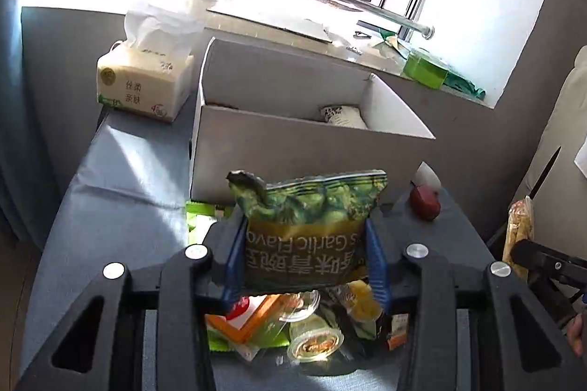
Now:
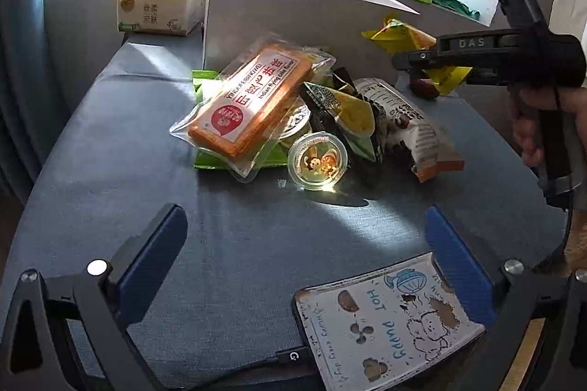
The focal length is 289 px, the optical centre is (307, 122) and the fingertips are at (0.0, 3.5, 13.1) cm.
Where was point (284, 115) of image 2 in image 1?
[291, 300]
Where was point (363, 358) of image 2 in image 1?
out of view
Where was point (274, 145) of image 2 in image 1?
[279, 331]
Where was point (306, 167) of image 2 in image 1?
[304, 350]
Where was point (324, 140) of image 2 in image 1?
[325, 333]
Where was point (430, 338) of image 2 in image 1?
out of view
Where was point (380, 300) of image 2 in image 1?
out of view
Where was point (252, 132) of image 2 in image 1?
[258, 318]
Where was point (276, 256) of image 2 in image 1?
out of view
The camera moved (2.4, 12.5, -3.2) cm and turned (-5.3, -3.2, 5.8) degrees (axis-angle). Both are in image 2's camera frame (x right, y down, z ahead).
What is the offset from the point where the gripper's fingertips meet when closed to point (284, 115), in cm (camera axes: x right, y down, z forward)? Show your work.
Match in image 1: (291, 300)
Lens distortion: too large to triangulate
Estimated depth ≈ 23.7 cm
Right of the camera = (x − centre x) × depth / focal length = (284 − 307) × 23.7 / 289 = -1.9 cm
Down from the camera = (y − centre y) × depth / focal length = (115 − 122) × 23.7 / 289 = -0.6 cm
Offset = (right, down, depth) − fingertips = (-1.9, -0.6, 23.7) − (0.0, 3.5, 13.1) = (-1.9, -4.1, 10.6) cm
Would the fingertips close on that exact spot? no
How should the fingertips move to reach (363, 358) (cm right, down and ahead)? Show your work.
Match in image 1: out of view, so can't triangulate
Estimated depth ≈ 11.1 cm
Right of the camera ≈ 2.9 cm
Down from the camera ≈ 12.4 cm
Offset = (right, down, depth) − fingertips = (2.9, 12.4, 11.1) − (0.0, 3.5, 13.1) = (2.9, 8.9, -2.0) cm
Would the fingertips close on that exact spot? no
